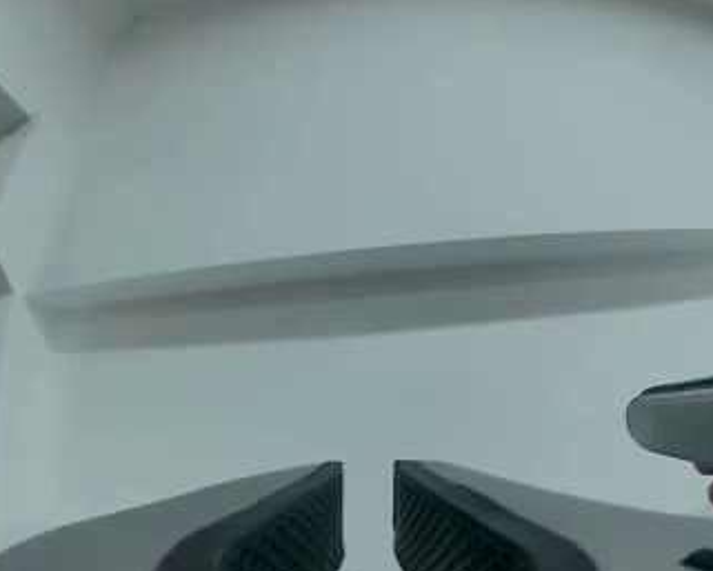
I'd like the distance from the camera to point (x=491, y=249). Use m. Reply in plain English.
The range from the camera to point (x=491, y=249) is 0.747 m.

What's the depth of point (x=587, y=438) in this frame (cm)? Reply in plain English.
Point (x=587, y=438) has a depth from the camera of 65.5 cm.

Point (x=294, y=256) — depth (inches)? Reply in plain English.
Point (x=294, y=256) has a depth from the camera of 28.6 in.

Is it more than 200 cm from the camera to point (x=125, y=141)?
No

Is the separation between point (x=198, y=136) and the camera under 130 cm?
Yes

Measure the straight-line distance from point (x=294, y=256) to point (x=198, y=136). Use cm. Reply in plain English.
The distance from point (x=294, y=256) to point (x=198, y=136) is 52.9 cm.

